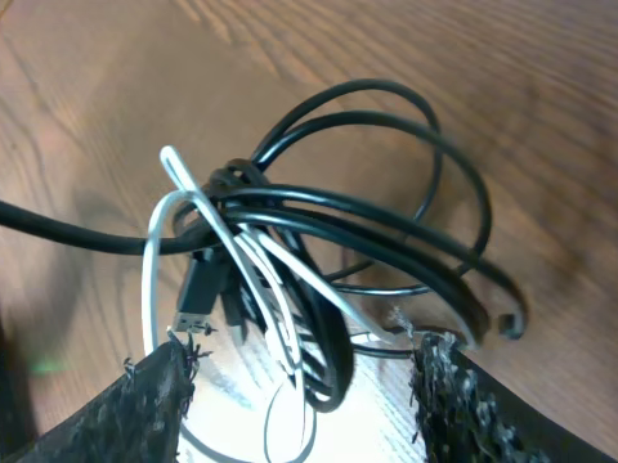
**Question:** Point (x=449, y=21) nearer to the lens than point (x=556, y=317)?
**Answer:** No

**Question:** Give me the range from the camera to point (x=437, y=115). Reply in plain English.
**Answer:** Somewhere near 27.8 cm.

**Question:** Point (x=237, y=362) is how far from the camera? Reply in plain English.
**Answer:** Its depth is about 29.0 cm.

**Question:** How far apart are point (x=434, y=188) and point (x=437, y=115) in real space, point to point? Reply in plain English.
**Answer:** It's about 5.3 cm.

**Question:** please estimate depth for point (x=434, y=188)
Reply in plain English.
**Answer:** I'd say 26.2 cm.

